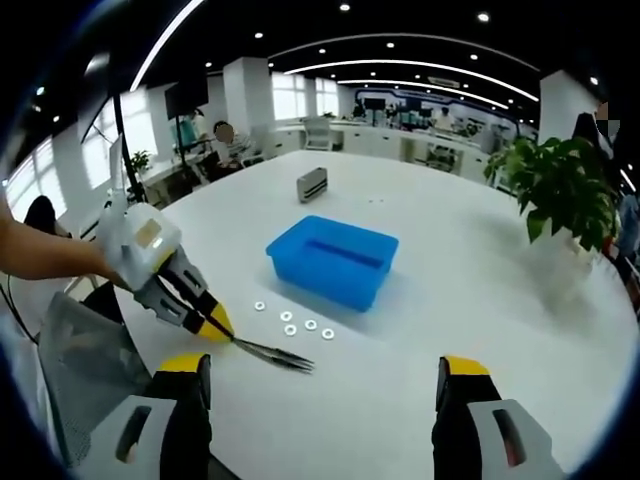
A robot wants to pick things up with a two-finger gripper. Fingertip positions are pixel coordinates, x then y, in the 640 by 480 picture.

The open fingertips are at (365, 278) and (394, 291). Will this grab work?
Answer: Yes

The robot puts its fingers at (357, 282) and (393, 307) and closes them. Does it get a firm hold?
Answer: Yes

